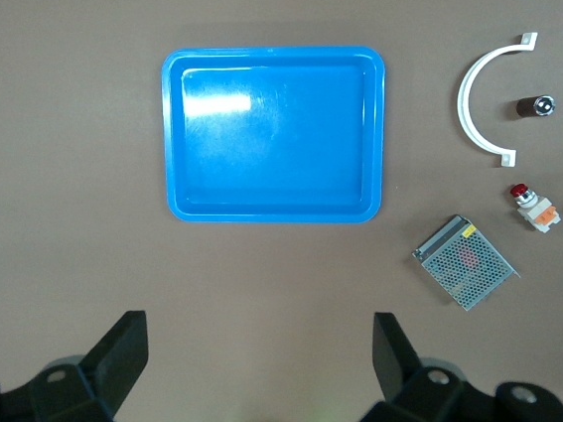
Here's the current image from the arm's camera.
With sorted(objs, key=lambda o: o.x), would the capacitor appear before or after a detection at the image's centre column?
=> After.
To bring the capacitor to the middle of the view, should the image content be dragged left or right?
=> Left.
